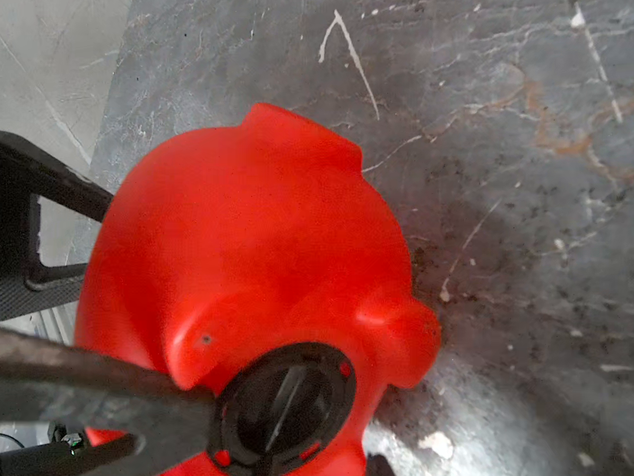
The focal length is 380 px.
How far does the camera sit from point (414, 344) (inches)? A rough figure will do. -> 4 in.
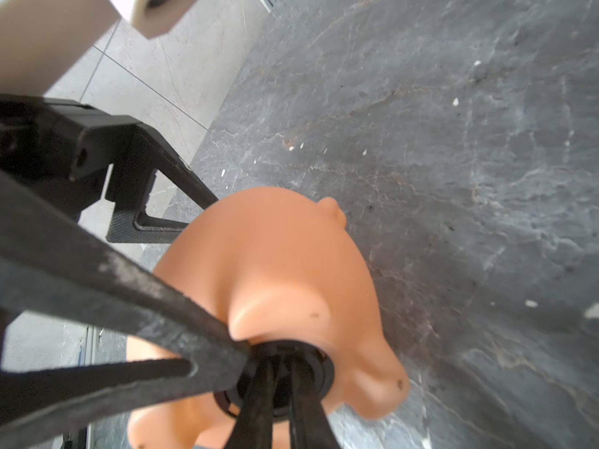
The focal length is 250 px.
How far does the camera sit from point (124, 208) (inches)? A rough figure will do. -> 5 in.
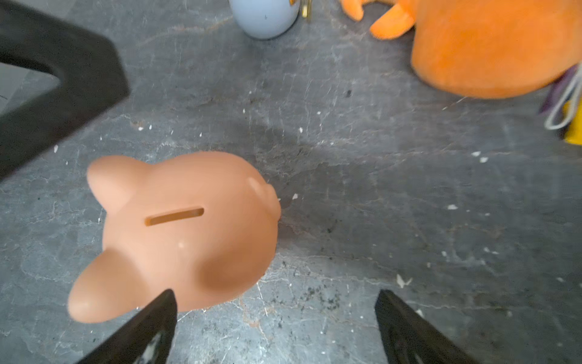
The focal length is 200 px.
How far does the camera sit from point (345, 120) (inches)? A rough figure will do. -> 8 in.
